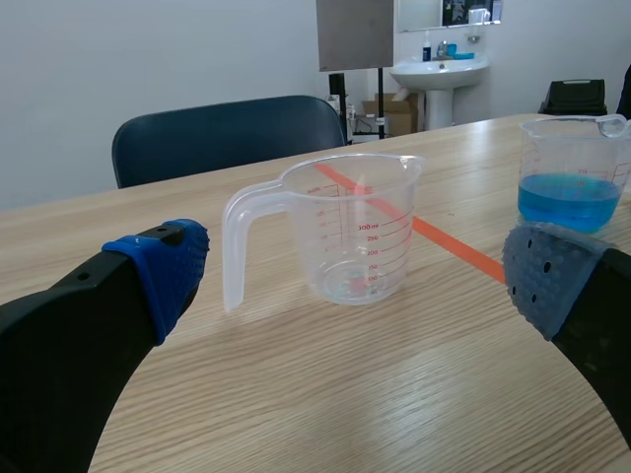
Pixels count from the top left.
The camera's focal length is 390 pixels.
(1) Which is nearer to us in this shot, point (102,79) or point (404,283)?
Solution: point (404,283)
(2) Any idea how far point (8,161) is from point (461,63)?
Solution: approximately 92.1 inches
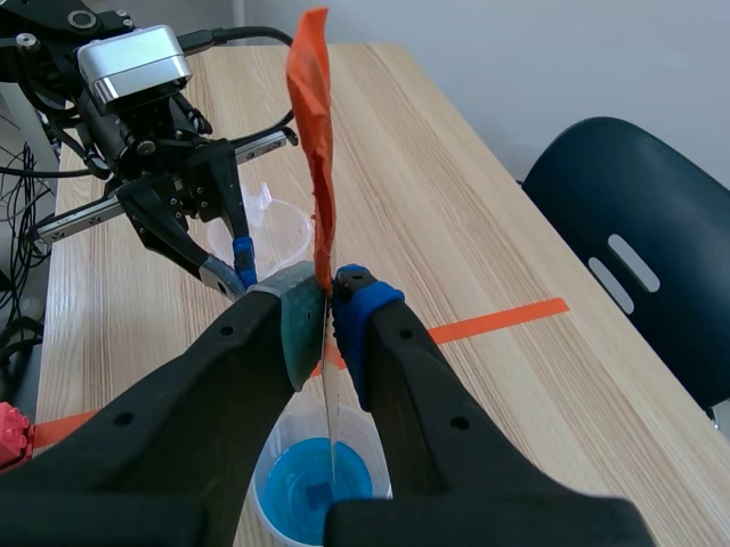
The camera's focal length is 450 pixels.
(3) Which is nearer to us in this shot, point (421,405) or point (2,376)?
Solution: point (421,405)
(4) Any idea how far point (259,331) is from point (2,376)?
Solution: approximately 28.0 inches
